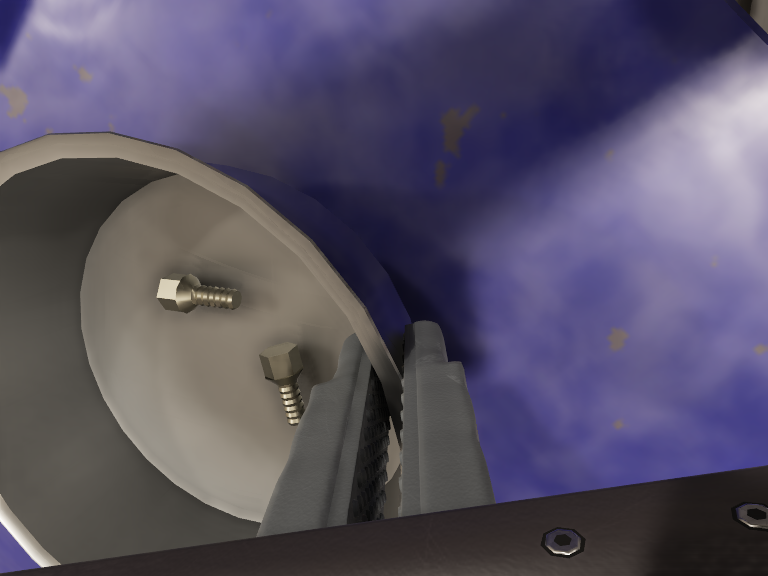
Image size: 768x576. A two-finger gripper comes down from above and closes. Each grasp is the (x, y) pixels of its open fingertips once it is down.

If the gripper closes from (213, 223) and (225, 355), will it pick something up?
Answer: Yes

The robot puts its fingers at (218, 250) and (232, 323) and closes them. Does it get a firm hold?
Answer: Yes

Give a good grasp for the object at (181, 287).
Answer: [[206, 244], [216, 334]]

